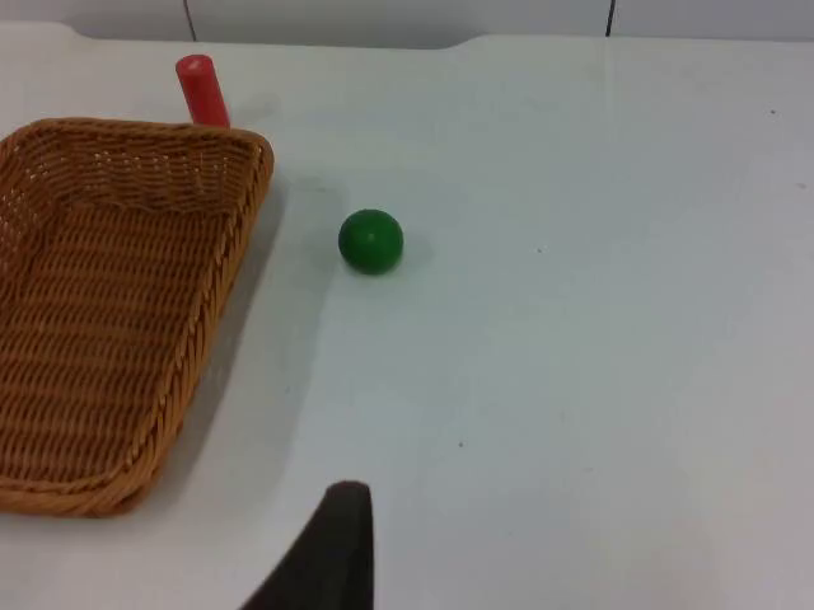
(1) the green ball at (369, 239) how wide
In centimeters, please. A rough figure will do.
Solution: 4 cm
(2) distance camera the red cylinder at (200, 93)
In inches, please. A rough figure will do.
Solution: 24 in
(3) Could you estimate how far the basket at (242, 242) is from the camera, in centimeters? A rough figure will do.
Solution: 48 cm
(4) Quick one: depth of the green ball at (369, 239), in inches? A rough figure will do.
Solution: 19 in
